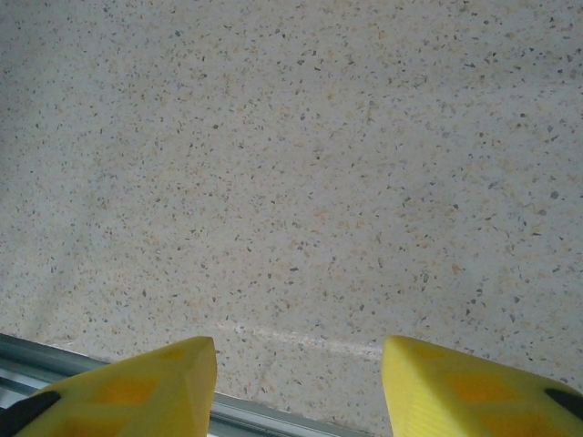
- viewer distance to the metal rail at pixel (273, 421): 24.5 cm
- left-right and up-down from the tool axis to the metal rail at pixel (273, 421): left: 1.5 cm, down: 15.9 cm
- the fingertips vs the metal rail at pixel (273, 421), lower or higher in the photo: higher
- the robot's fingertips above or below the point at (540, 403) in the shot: above
